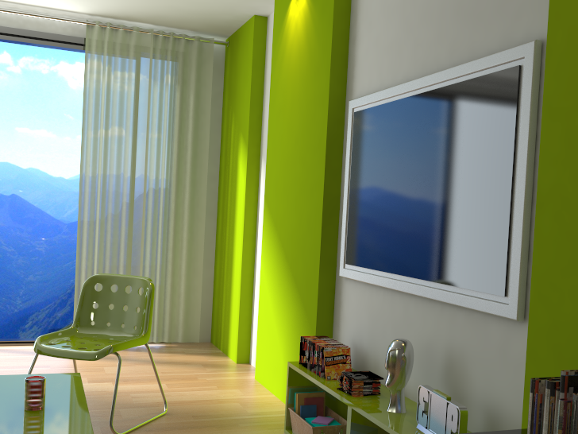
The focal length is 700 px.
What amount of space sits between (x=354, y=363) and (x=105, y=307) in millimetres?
1474

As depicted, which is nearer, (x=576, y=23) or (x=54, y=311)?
(x=576, y=23)

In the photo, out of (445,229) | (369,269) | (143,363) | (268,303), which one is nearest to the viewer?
(445,229)

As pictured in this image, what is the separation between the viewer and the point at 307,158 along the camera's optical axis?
4.11 meters

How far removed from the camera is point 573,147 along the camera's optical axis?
2005mm

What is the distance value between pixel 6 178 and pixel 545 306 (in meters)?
10.8

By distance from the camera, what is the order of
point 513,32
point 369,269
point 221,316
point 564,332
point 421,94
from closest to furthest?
point 564,332 < point 513,32 < point 421,94 < point 369,269 < point 221,316

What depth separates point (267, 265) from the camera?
15.6ft

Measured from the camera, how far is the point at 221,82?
620 cm

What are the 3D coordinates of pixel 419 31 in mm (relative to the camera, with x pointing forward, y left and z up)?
(3131, -582, 824)

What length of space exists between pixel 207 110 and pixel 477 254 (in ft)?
12.7

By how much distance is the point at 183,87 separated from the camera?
19.5 ft

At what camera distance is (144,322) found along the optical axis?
3.90 metres

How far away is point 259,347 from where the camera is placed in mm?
4831

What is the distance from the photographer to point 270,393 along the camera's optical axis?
14.8ft

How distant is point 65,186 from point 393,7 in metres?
9.28

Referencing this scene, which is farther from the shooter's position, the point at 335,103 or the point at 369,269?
the point at 335,103

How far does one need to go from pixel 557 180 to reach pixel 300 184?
7.44ft

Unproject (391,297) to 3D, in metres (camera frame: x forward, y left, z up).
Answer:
(3.25, -0.48, -0.38)

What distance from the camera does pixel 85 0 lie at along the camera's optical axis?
531 centimetres

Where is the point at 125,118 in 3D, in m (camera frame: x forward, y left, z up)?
(5.85, 1.33, 0.79)

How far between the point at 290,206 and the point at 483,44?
1958mm

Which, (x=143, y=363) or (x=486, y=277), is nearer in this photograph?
(x=486, y=277)
